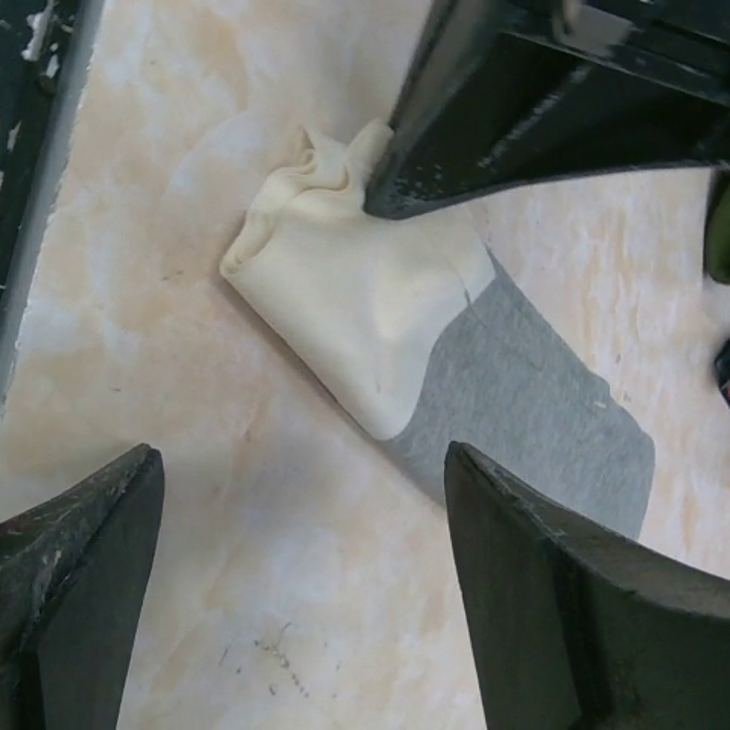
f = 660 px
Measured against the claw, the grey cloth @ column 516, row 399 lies right.
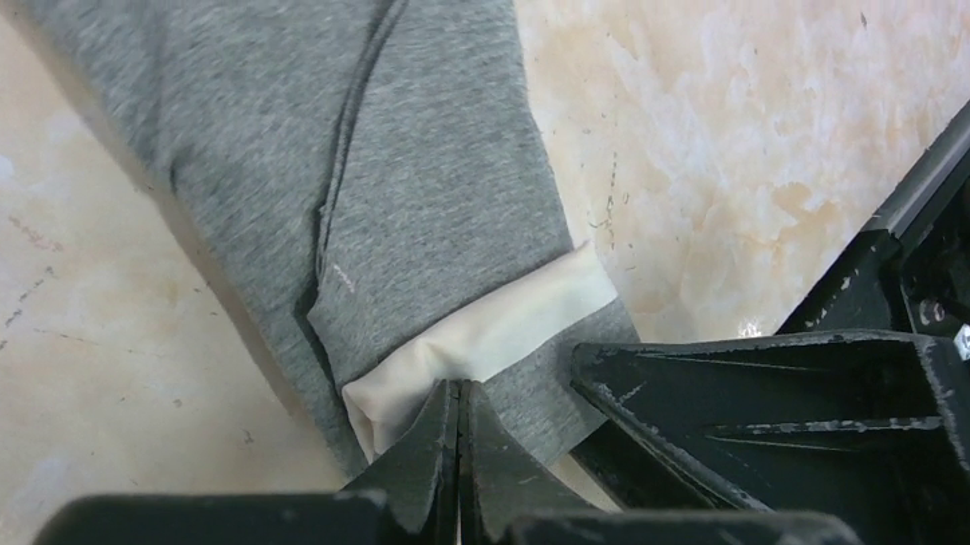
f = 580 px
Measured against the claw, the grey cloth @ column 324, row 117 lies left.
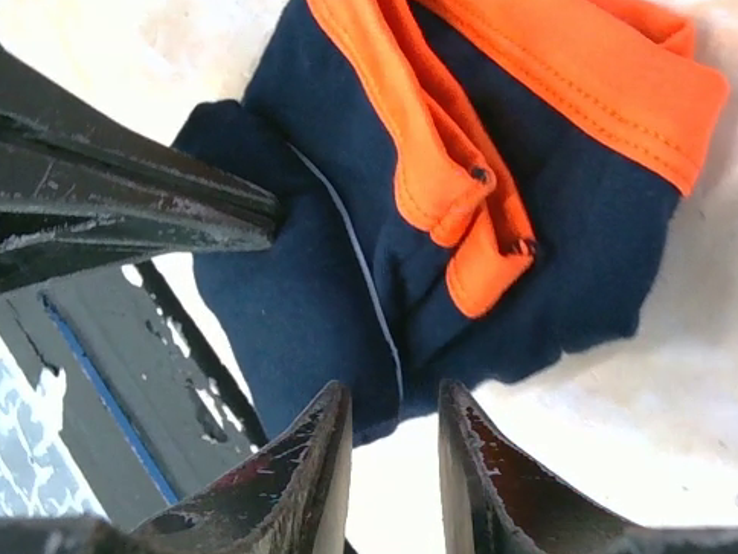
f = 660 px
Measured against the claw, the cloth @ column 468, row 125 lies right.
